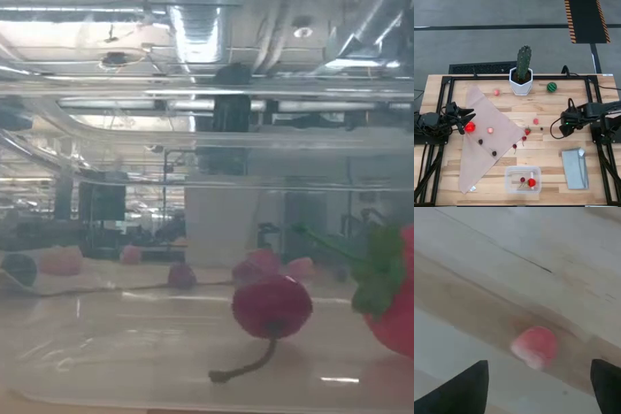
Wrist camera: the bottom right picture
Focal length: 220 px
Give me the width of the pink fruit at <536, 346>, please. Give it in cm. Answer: about 2.9 centimetres
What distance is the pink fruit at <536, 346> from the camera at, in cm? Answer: about 15.2 centimetres
